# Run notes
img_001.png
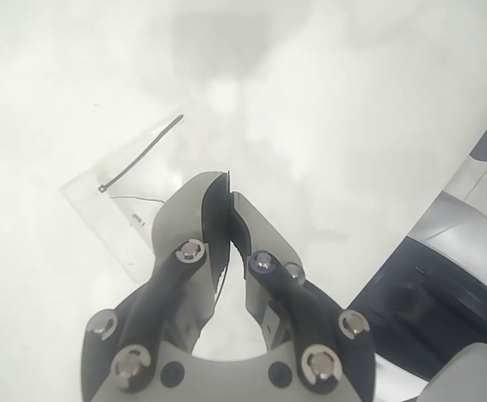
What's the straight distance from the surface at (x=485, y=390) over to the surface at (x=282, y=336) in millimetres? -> The distance from the surface at (x=485, y=390) to the surface at (x=282, y=336) is 379 mm.
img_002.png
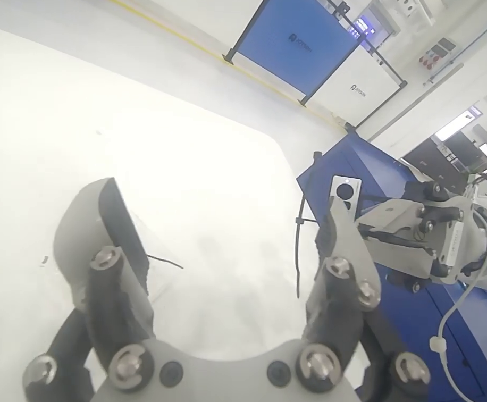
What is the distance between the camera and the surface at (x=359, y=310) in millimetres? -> The distance between the lens and the surface at (x=359, y=310) is 80 mm.
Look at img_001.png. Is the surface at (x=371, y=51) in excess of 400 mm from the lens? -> No.
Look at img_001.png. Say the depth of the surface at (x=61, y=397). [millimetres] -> The range from the camera to the surface at (x=61, y=397) is 246 mm.
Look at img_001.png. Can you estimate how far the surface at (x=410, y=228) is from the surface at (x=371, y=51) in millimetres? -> The direct distance between the surface at (x=371, y=51) and the surface at (x=410, y=228) works out to 151 mm.
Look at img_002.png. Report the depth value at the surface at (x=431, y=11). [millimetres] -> The camera sees the surface at (x=431, y=11) at a depth of 3916 mm.
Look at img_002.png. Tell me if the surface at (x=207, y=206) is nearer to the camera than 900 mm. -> Yes.
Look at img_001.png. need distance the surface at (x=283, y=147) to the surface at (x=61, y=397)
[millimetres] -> The distance from the surface at (x=283, y=147) to the surface at (x=61, y=397) is 339 mm.
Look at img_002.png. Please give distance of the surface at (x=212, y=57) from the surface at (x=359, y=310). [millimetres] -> From the surface at (x=212, y=57) to the surface at (x=359, y=310) it is 3340 mm.
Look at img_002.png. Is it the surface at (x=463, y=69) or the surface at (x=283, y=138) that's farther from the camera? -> Of the surface at (x=463, y=69) and the surface at (x=283, y=138), the more remote from the camera is the surface at (x=463, y=69).
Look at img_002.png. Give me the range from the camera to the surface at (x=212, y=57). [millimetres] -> From the look of it, the surface at (x=212, y=57) is 2915 mm from the camera.
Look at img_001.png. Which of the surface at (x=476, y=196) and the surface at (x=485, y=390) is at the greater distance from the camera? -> Between the surface at (x=485, y=390) and the surface at (x=476, y=196), the one that lies farther from the camera is the surface at (x=476, y=196).
